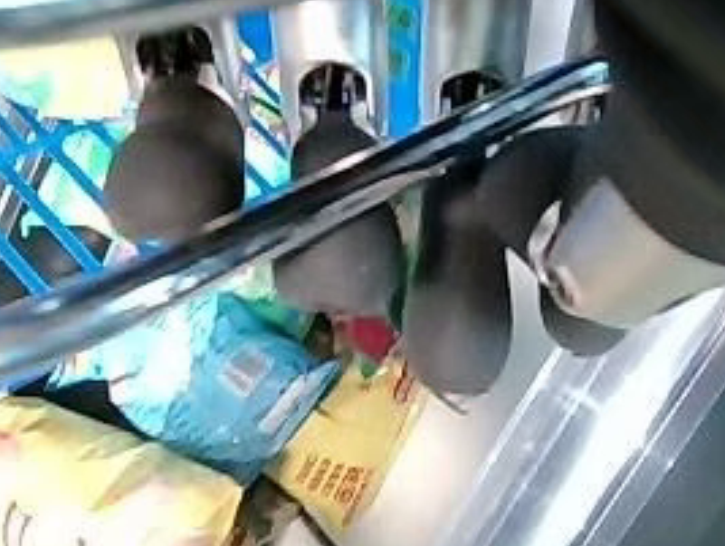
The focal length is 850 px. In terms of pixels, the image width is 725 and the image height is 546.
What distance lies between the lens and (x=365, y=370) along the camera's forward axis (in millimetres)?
586

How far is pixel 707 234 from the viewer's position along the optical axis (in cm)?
8.4

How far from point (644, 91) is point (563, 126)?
0.051 m

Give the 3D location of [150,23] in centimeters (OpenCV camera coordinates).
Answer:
(-2.0, -2.4, 8.2)

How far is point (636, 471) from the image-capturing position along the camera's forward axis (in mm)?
278

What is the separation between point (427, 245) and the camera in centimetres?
13.3

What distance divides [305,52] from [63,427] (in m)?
0.466

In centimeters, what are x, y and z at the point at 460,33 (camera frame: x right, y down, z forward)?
(1.5, -3.7, 13.3)

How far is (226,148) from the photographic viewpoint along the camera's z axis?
0.127 meters

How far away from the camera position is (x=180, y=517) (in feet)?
1.627

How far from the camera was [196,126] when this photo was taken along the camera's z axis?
0.126m

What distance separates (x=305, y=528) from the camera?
671mm

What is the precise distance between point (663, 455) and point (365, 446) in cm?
34.7

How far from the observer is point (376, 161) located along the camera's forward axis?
11.5cm

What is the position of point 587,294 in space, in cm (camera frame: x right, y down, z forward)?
(2.8, 0.3, 10.7)
